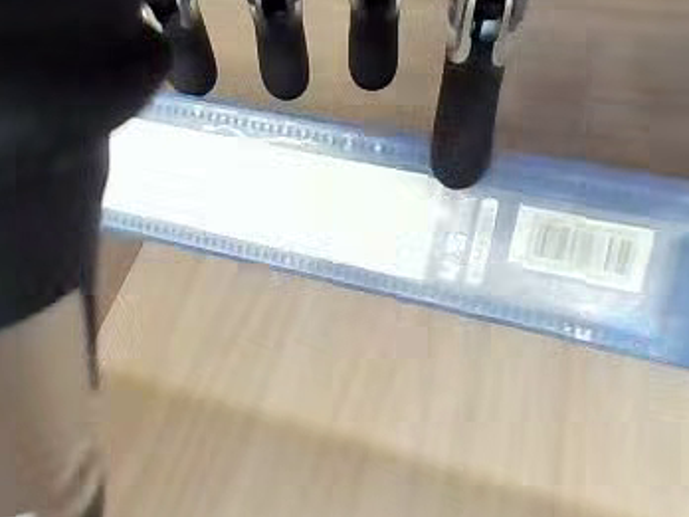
(1) Range to pixel column 115, row 203? Answer in a sentence.
Solution: Its depth is about 6.9 in.
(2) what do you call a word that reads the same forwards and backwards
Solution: It's called a palindrome.
(3) Could you estimate how far the spot at column 274, row 189 is from the camera? Tell me briefly.
Solution: Around 6.7 in.
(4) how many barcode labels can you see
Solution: There is one barcode label.
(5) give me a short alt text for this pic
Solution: Black-tipped robot fingers above a clear bluish plastic item on a wood-grain surface.
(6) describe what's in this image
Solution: A robotic hand with black fingertips is over a long, clear bluish plastic item with a bright white area and a printed label, lying on a light wood-grain surface.
(7) From the camera's point of view, is pixel column 493, row 474 or the black-and-white barcode at column 585, row 248 farther away? Answer in a sentence.
Solution: Pixel column 493, row 474 lies farther out.
(8) How much distance separates the camera from pixel column 60, row 492? Tell me briefly.
Solution: About 3.3 in.
